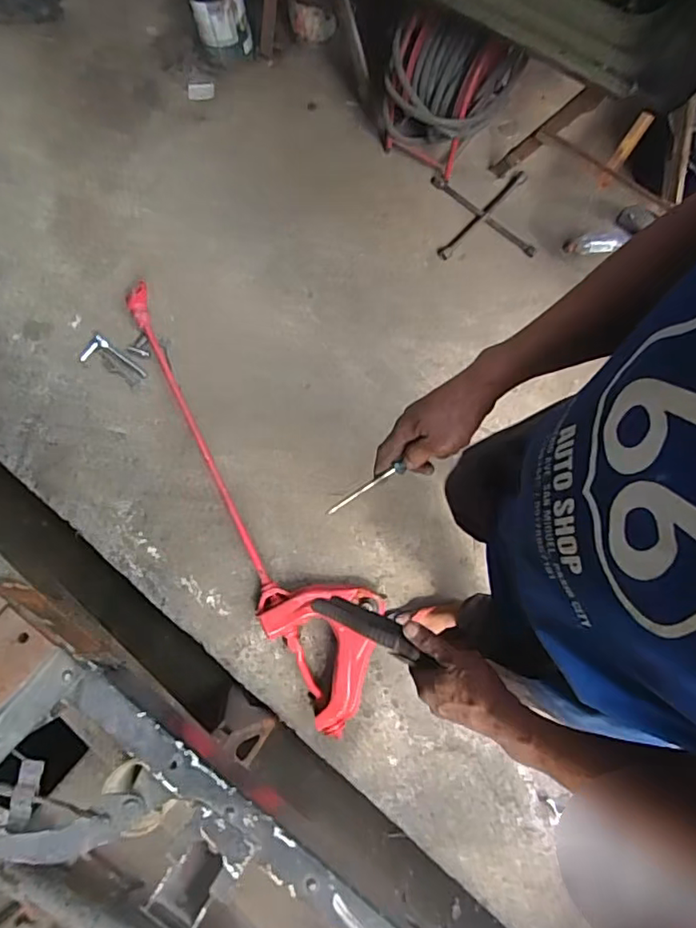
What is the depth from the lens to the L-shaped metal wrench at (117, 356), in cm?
152.1
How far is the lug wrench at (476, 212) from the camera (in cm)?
162.5
